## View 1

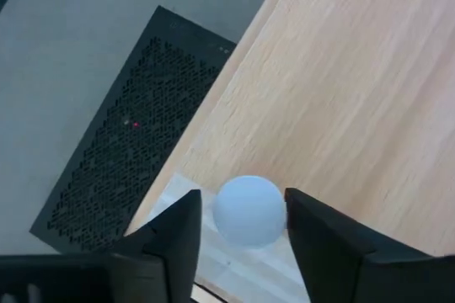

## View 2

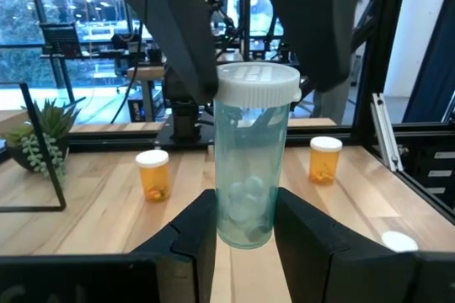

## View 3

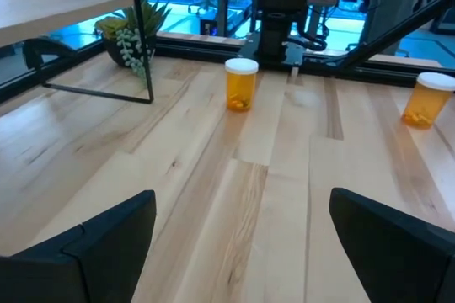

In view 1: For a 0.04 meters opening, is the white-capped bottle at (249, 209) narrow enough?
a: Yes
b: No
a: Yes
